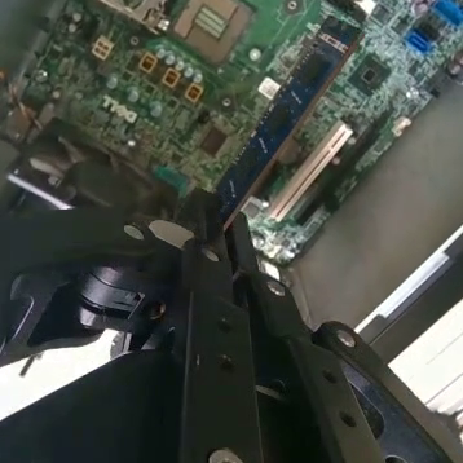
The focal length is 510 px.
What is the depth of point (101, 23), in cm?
33.7
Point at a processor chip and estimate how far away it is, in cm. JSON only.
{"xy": [215, 17], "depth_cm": 33.5}
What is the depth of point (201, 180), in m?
0.39
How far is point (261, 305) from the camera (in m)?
0.11
